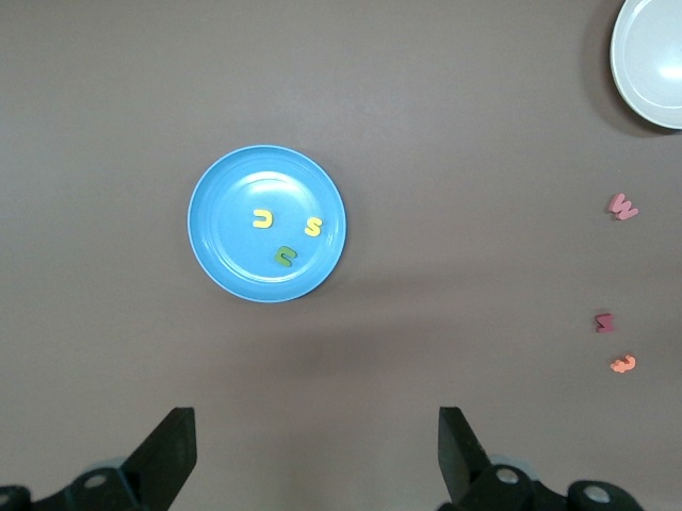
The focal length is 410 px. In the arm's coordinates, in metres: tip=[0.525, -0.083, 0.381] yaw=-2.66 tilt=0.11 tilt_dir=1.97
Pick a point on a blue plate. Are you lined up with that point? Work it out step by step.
Blue plate: at (266, 217)
Going straight down, the gripper lands at: (338, 253)
Gap right in the picture ≈ -0.092 m
Gap up in the picture ≈ 0.045 m
Picture right, in the arm's axes = (cos(yaw), sin(yaw)) = (cos(-2.66), sin(-2.66)) = (-0.886, -0.463)
Picture up, in the arm's axes = (-sin(yaw), cos(yaw)) = (0.463, -0.886)
Move = gap right × picture right + gap up × picture up = -0.092 × (-0.886, -0.463) + 0.045 × (0.463, -0.886) = (0.102, 0.003) m
Target = tip + move = (0.525, -0.083) + (0.102, 0.003) = (0.627, -0.080) m
Distance to move = √(0.102² + 0.003²) = 0.102 m
Lined up (within 0.02 m)? 0.102 ≥ 0.02, so no
